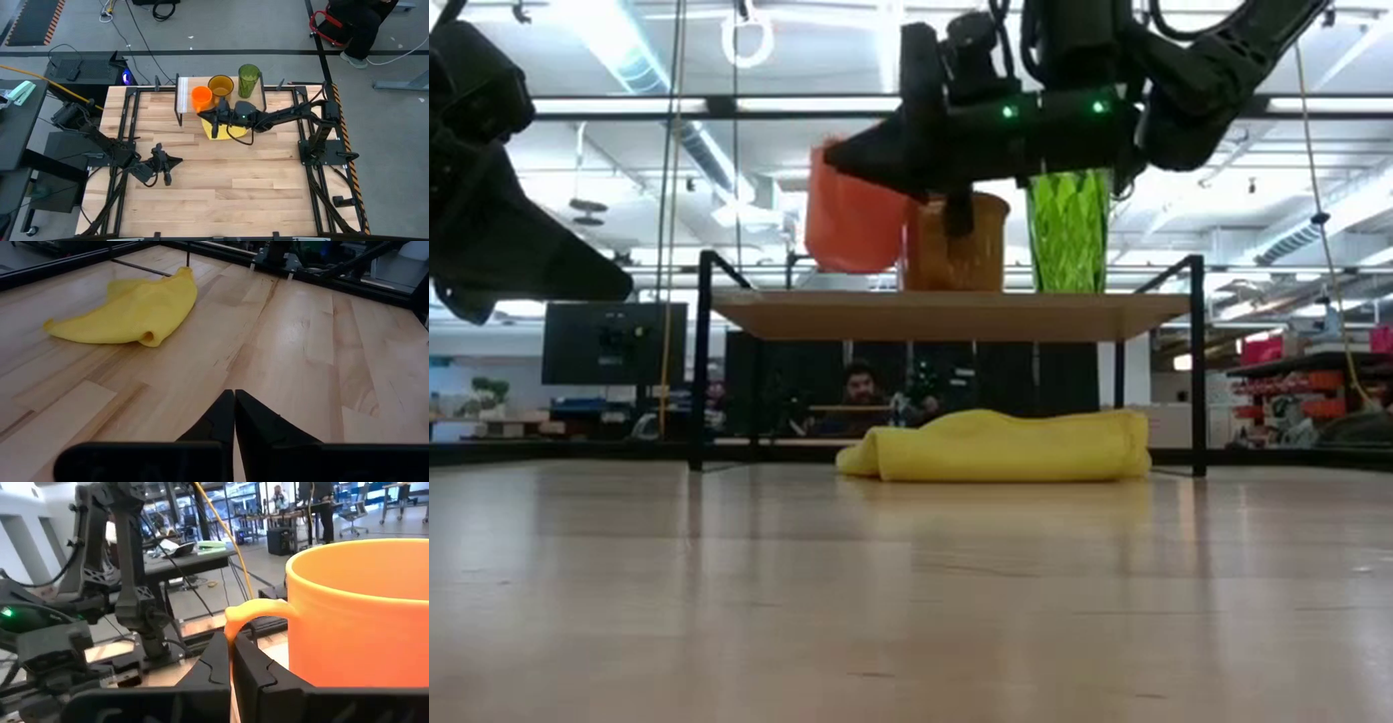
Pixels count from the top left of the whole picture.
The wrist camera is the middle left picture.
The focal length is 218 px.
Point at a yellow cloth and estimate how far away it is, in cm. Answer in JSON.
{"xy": [127, 311], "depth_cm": 29.3}
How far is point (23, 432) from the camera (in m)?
0.18
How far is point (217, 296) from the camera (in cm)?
44.8
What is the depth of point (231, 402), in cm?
8.8
